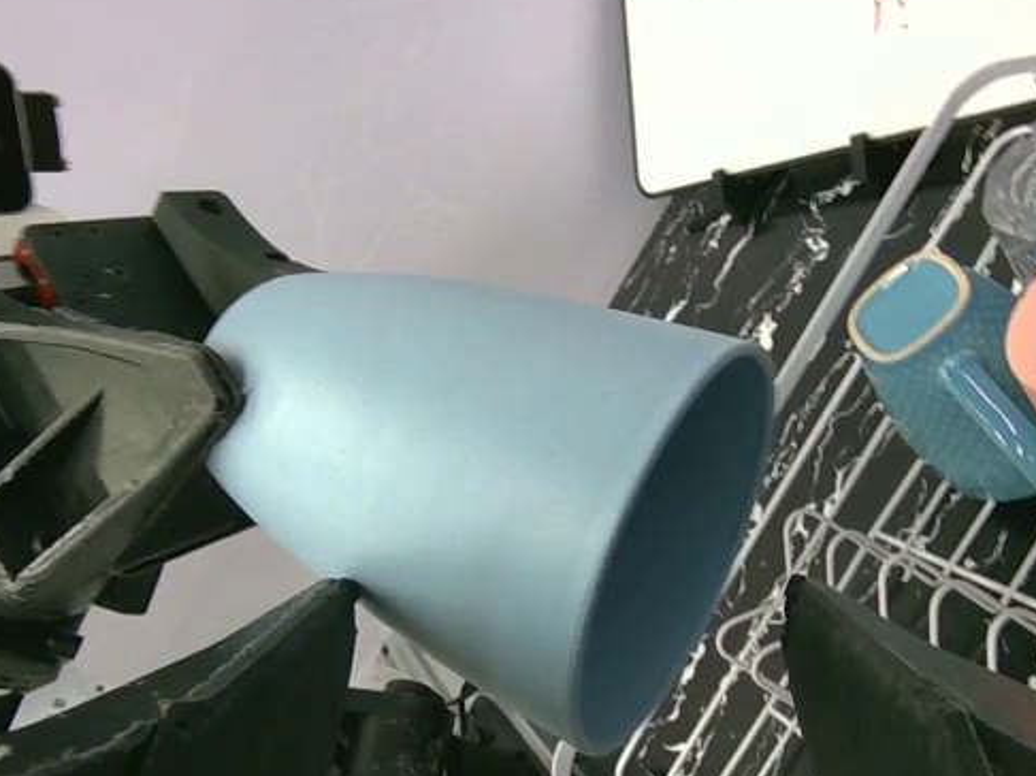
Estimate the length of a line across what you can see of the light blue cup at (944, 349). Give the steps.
Actual size ≈ 12.1 cm
Opposite edges: (909, 258), (1003, 500)
Size in pixels = √((1003 - 909)² + (500 - 258)²) = 260 px
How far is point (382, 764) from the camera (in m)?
0.493
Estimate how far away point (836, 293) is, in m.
0.399
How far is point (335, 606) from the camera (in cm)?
13.4
